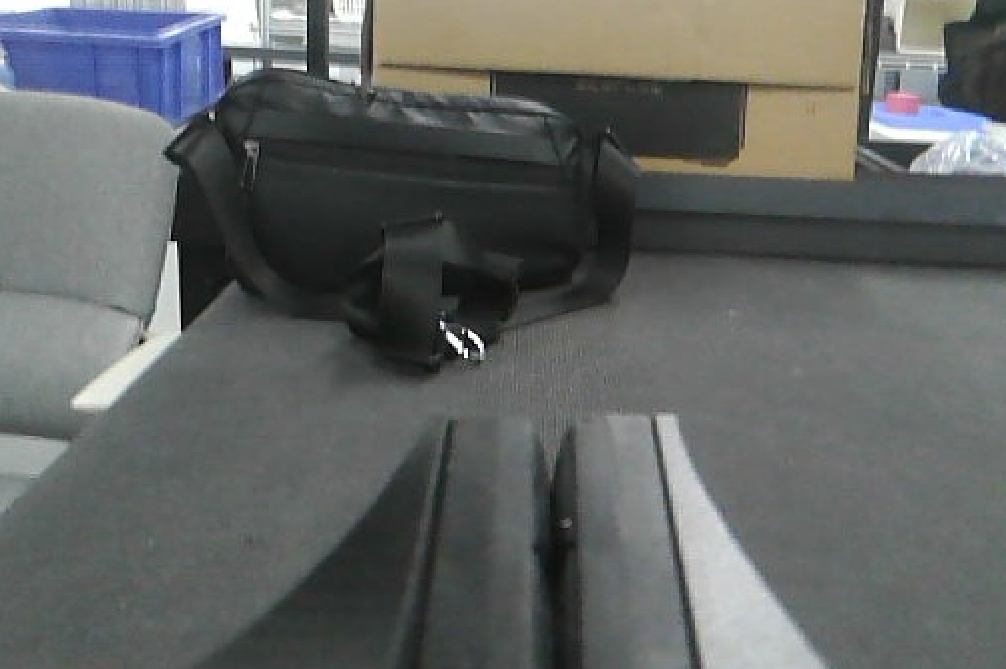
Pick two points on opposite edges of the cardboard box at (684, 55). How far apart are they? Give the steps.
True size ≈ 44.4 cm
Edge pixels: (369, 41), (859, 64)
Size in pixels = √((859 - 369)² + (64 - 41)²) = 491 px
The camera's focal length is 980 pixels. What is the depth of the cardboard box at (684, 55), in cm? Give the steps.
Depth = focal length · true size / size in pixels = 980 · 44.4 / 491 = 88.6 cm
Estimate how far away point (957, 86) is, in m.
2.294
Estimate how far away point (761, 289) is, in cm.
81.5
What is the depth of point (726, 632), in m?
0.077
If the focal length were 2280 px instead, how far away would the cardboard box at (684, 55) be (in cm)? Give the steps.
Depth = focal length · true size / size in pixels = 2280 · 44.4 / 491 = 206.2 cm
